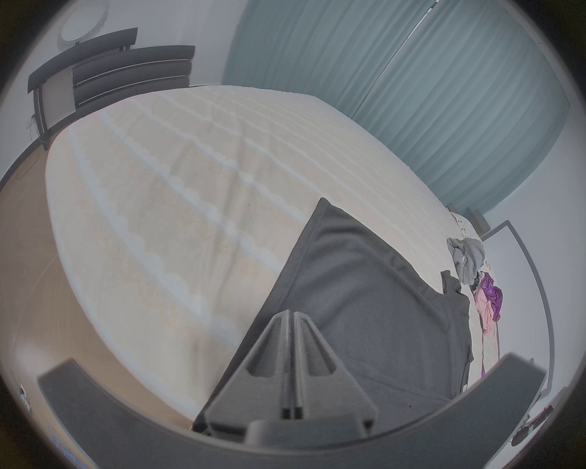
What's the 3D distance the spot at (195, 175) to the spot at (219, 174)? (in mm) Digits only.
31
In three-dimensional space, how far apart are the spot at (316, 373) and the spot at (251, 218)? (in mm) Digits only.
157
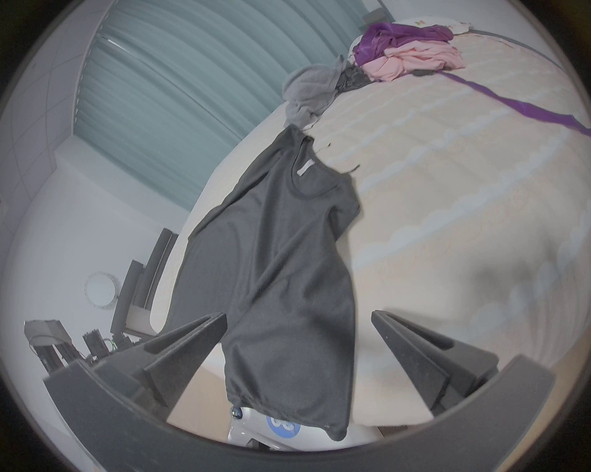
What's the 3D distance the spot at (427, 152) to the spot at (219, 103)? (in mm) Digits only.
1776
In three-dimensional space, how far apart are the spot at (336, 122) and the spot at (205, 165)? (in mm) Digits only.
1987
